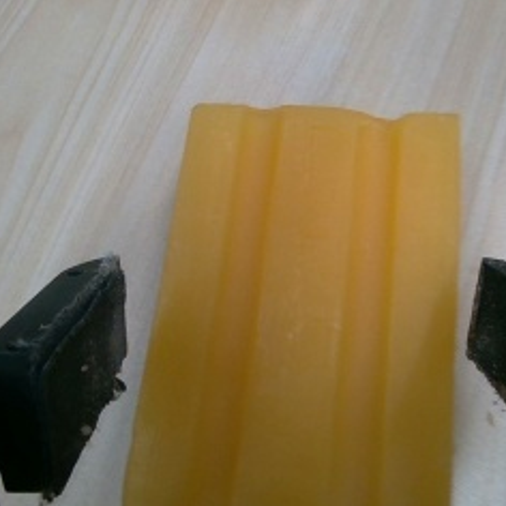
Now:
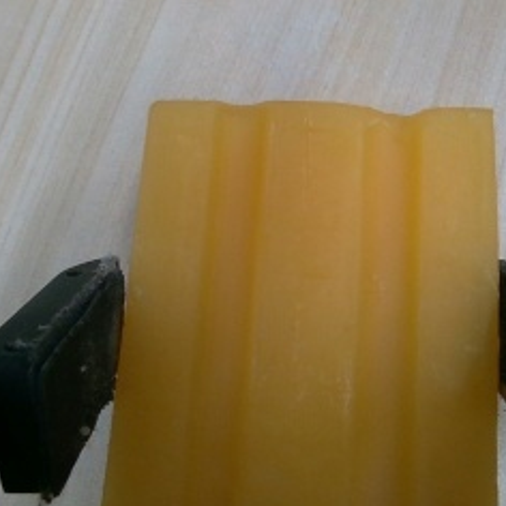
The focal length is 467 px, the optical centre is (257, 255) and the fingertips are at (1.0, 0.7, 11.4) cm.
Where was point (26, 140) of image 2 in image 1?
[89, 140]
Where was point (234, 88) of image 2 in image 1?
[259, 104]
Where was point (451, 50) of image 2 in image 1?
[439, 77]
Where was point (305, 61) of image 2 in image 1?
[318, 83]
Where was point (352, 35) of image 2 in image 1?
[358, 64]
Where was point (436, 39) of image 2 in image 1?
[426, 68]
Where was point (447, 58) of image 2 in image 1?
[435, 83]
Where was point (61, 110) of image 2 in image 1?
[118, 118]
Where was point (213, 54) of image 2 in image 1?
[243, 77]
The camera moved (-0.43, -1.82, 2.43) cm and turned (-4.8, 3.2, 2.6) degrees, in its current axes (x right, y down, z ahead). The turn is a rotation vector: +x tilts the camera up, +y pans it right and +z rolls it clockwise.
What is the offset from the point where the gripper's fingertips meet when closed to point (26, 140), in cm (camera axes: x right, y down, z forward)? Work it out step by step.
Same point in image 1: (89, 140)
Lens distortion: small
Corrected for the turn = (89, 140) rotated by (4.8, -3.2, -2.6) degrees = (48, 103)
Shift in y = 103 − 140 = -37 px
Pixels from centre = 103 − 255 = -152 px
Depth = (focal length × move down − pixels from centre × move ahead) ÷ shift = (467 × (-1.82) − (-152) × 2.43) ÷ (-37) = (-849.94 − (-369.36)) ÷ (-37) = -480.58 ÷ (-37) = 13.0 cm
Right of the camera = (x − centre x) × depth ÷ focal length = (26 − 257) × 13.0 ÷ 467 = -6.4 cm
Down from the camera = (y − centre y) × depth ÷ focal length = (140 − 255) × 13.0 ÷ 467 = -3.2 cm
Offset = (right, down, depth) − fingertips = (-6.4, -3.2, 13.0) − (1.0, 0.7, 11.4) = (-7.4, -3.9, 1.6) cm
Would closing now pinch that exact spot? no
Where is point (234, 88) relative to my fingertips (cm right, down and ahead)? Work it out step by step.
Same point in image 1: (259, 104)
Lens distortion: small
Corrected for the turn = (259, 104) rotated by (4.8, -3.2, -2.6) degrees = (225, 60)
Shift in y = 60 − 88 = -28 px
Pixels from centre = 60 − 255 = -195 px
Depth = (focal length × move down − pixels from centre × move ahead) ÷ shift = (467 × (-1.82) − (-195) × 2.43) ÷ (-28) = (-849.94 − (-473.85)) ÷ (-28) = -376.09 ÷ (-28) = 13.4 cm
Right of the camera = (x − centre x) × depth ÷ focal length = (234 − 257) × 13.4 ÷ 467 = -0.7 cm
Down from the camera = (y − centre y) × depth ÷ focal length = (88 − 255) × 13.4 ÷ 467 = -4.8 cm
Offset = (right, down, depth) − fingertips = (-0.7, -4.8, 13.4) − (1.0, 0.7, 11.4) = (-1.7, -5.5, 2.0) cm
Would closing now pinch that exact spot? no
